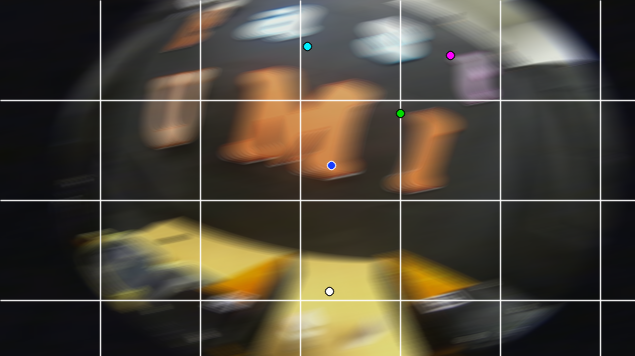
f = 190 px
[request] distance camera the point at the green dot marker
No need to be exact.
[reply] 49 cm.
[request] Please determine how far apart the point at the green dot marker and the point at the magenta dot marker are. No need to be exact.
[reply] 41 cm.
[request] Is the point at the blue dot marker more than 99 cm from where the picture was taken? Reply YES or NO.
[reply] NO.
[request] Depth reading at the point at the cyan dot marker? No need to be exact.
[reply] 45 cm.
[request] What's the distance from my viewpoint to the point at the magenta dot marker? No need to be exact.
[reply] 43 cm.
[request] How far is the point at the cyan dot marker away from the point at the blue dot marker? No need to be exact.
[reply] 43 cm.
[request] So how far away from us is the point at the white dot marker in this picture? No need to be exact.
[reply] 47 cm.
